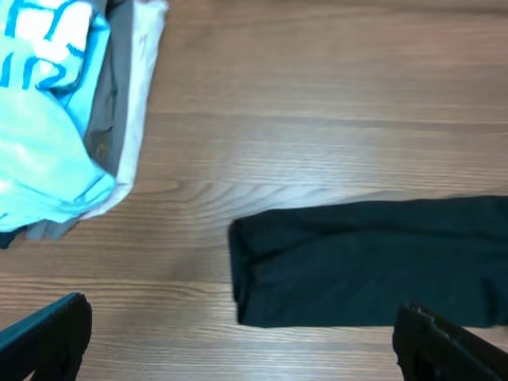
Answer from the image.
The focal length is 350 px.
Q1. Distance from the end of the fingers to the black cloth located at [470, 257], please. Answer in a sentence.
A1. The straight-line distance between the gripper tips and the black cloth located at [470, 257] is 17.3 inches.

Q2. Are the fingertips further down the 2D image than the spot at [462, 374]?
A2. No.

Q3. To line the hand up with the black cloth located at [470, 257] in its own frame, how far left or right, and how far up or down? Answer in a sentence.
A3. The alignment correction needed for the black cloth located at [470, 257] in the tool frame is 11.1 inches right and 7.5 inches down.

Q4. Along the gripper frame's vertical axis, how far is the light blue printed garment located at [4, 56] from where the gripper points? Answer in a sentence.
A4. The TCP, moving up or down in the gripper's own frame to center on the light blue printed garment located at [4, 56], needs to go 2.0 inches up.

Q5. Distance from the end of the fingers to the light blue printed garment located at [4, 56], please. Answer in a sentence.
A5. The straight-line distance between the gripper tips and the light blue printed garment located at [4, 56] is 11.1 inches.

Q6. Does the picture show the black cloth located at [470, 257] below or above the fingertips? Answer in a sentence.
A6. The black cloth located at [470, 257] appears above the fingertips in the picture.

